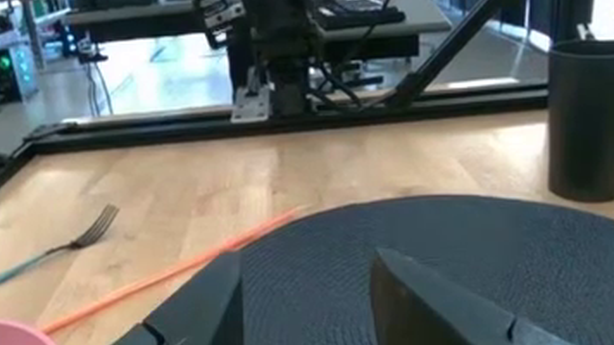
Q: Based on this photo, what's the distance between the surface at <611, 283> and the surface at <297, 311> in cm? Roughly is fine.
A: My estimate is 21cm.
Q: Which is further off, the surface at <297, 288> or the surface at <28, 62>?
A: The surface at <28, 62>, it's more distant.
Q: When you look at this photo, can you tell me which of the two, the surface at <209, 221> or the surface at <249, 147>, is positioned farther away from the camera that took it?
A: The surface at <249, 147> sits farther back.
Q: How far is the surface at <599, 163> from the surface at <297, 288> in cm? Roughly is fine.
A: About 28cm.
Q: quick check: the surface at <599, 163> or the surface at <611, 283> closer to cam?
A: The surface at <611, 283>.
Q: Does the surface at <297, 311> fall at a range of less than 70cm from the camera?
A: yes
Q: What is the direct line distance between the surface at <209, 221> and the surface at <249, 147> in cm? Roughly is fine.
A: That's roughly 20cm.
